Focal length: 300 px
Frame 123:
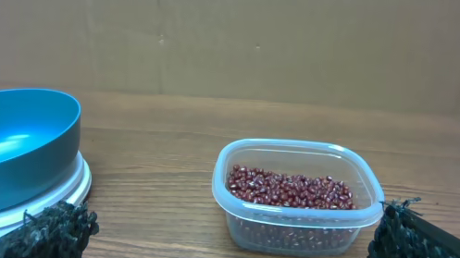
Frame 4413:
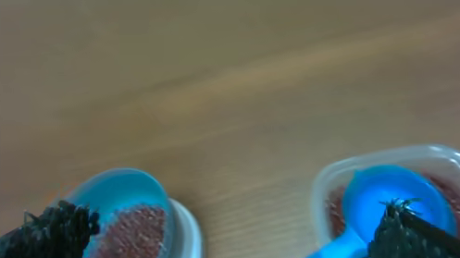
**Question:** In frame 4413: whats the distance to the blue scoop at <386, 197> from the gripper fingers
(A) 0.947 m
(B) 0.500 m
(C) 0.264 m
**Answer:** (C) 0.264 m

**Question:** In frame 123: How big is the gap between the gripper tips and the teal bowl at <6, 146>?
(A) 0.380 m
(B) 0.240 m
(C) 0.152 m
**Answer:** (A) 0.380 m

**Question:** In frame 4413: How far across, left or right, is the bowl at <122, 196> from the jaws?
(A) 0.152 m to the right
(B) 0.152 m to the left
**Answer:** (B) 0.152 m to the left

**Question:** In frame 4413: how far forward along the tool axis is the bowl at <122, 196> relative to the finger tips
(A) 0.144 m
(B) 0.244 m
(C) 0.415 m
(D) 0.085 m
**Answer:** (B) 0.244 m

